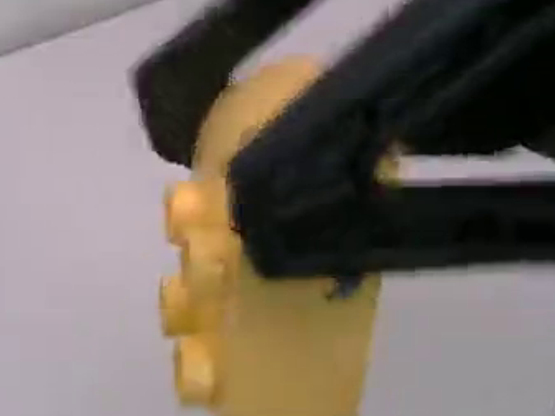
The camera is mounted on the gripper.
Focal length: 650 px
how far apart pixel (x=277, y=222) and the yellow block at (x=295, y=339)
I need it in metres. Roughly 0.027 metres in a straight line.
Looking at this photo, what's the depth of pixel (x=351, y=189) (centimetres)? Close to 7.0 centimetres.
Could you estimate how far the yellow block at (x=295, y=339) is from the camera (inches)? About 3.6 inches.
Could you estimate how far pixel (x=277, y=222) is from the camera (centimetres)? It's 6.9 centimetres away.
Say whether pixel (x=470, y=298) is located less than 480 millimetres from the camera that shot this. Yes.
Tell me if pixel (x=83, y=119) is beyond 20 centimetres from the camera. Yes.
